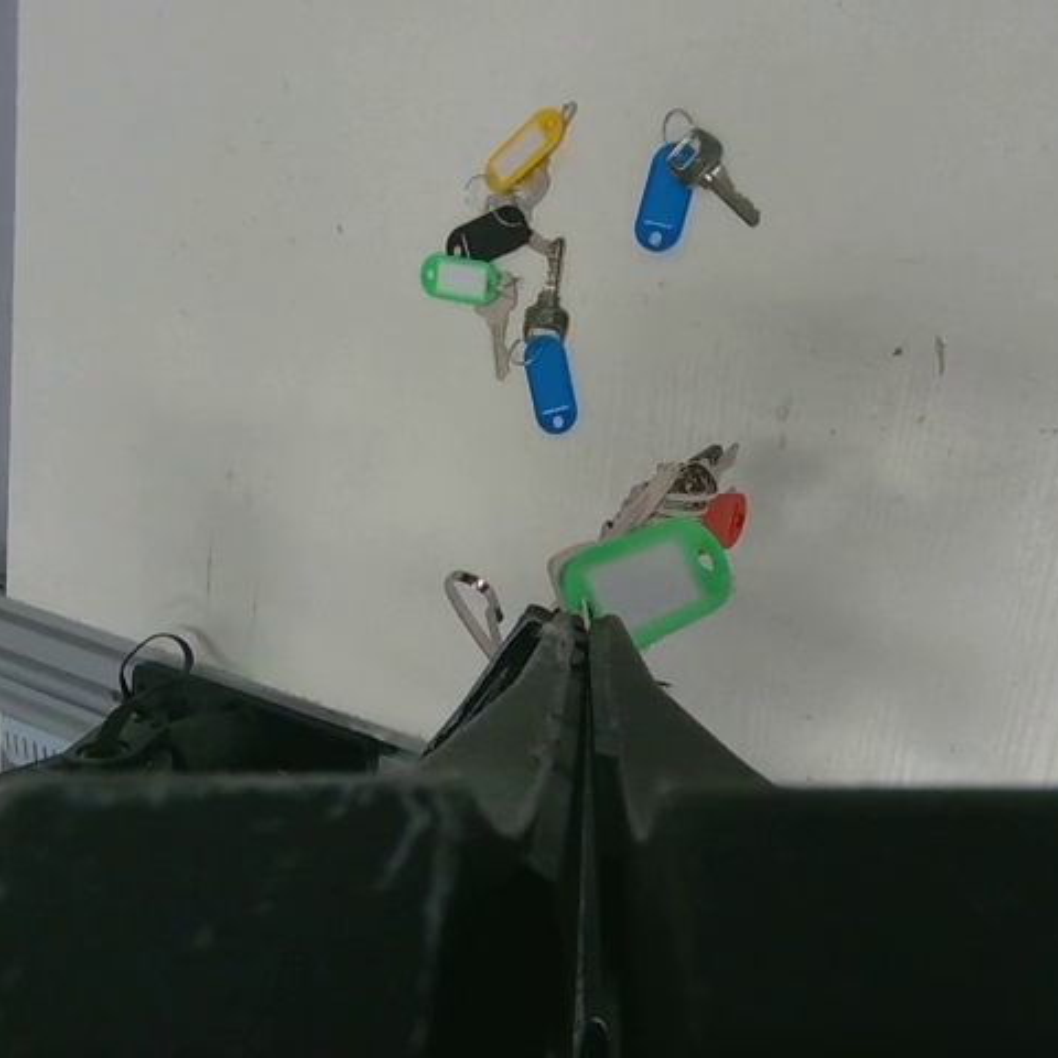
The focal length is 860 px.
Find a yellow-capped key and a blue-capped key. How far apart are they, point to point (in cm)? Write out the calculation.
Yellow-capped key: pixel (534, 142), depth: about 41.3 cm
Blue-capped key: pixel (666, 199), depth: about 38.8 cm
Offset in the image plane: about 7.3 cm
Depth offset = 41.3 - 38.8 = 2.5 cm
Total distance = sqrt(offset in the image plane^2 + depth offset^2) = sqrt(7.3^2 + 2.5^2) = 7.7 cm
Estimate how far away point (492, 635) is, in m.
0.450
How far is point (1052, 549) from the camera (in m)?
0.338
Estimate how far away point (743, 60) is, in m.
0.371
